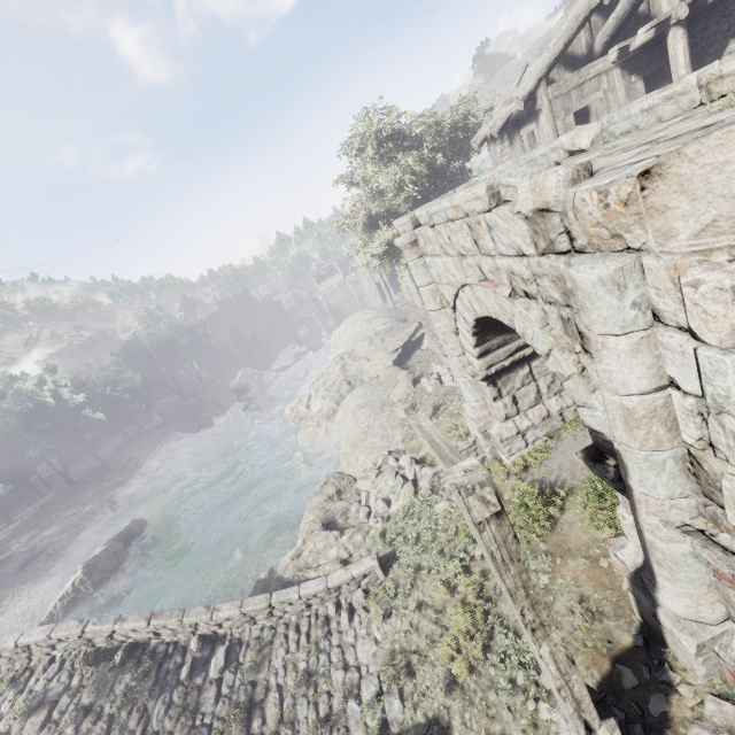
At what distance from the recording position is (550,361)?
4922 millimetres

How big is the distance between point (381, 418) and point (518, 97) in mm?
12796

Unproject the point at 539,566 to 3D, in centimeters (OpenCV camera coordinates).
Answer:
(312, 362, 668)

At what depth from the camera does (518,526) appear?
24.8ft

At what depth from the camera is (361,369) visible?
930 inches

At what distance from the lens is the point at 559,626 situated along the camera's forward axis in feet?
19.0

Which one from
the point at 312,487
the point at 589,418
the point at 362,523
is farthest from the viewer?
the point at 312,487

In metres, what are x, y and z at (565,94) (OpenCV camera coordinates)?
(6.78, -9.33, 12.57)

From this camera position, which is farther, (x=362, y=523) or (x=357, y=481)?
(x=357, y=481)

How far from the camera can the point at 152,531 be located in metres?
21.2

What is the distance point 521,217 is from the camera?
13.2 ft

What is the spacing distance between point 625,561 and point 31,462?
48.4 meters

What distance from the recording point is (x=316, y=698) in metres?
7.46

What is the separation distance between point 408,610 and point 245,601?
4.19 meters

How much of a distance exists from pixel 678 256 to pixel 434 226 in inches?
180

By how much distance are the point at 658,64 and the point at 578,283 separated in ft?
49.8

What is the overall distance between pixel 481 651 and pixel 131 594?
734 inches

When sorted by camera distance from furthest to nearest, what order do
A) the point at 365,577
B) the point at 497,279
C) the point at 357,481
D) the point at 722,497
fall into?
the point at 357,481 > the point at 365,577 > the point at 497,279 > the point at 722,497

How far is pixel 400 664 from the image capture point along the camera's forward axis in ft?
24.1

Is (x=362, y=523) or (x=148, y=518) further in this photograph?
(x=148, y=518)

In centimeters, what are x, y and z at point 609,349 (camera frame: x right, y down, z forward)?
(216, -16, 328)

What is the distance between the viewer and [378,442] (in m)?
14.5

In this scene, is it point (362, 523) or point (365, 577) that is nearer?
point (365, 577)
